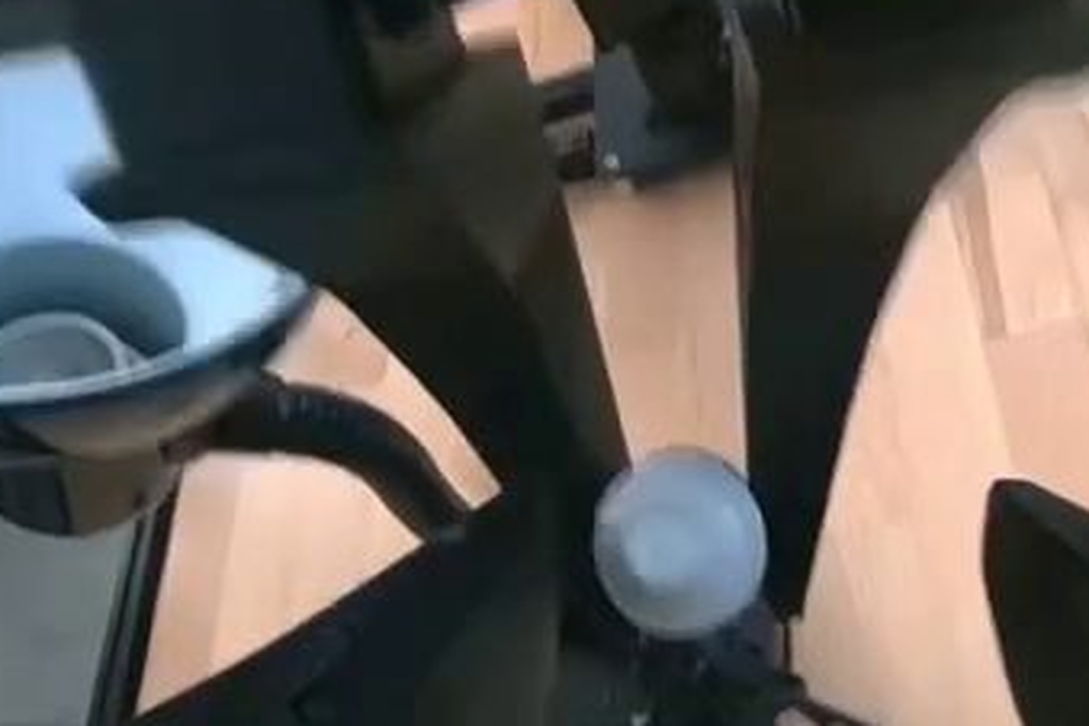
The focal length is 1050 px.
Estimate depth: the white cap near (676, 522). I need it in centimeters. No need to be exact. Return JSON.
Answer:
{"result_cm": 10}
